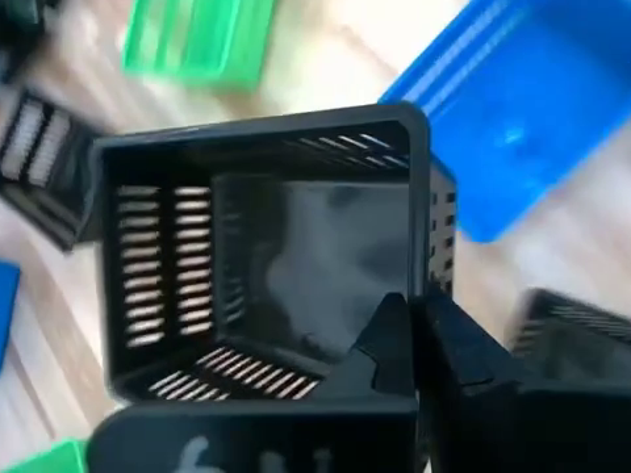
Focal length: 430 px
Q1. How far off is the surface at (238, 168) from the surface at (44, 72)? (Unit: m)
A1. 0.505

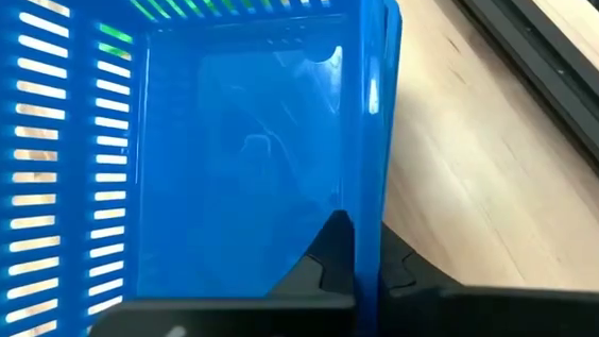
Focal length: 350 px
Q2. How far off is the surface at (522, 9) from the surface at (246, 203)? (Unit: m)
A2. 0.169

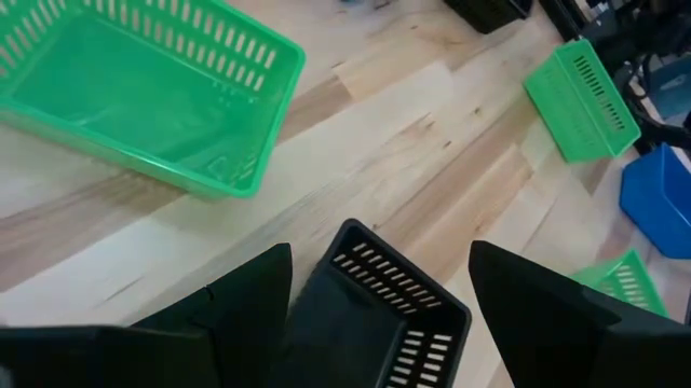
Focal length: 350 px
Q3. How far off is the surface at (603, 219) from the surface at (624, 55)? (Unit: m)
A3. 0.280

